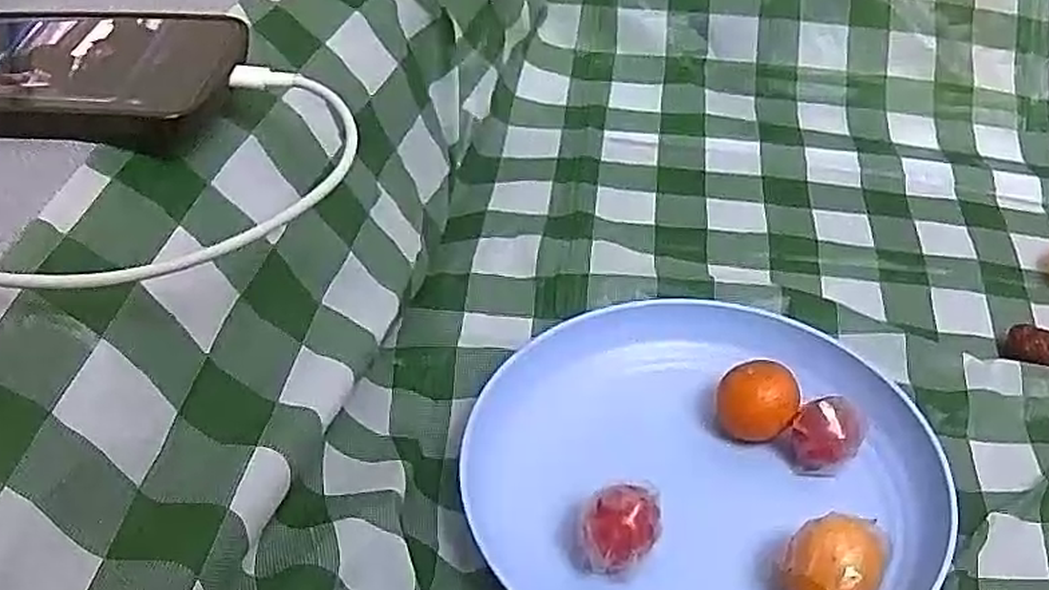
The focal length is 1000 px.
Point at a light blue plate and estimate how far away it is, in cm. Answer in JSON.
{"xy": [609, 396], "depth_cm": 43.3}
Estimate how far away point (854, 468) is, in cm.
41.8
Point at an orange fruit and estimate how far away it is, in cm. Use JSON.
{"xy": [757, 396], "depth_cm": 41.7}
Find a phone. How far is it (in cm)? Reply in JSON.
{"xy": [133, 83], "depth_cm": 29.8}
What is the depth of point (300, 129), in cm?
36.3
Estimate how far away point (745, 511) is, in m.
0.402
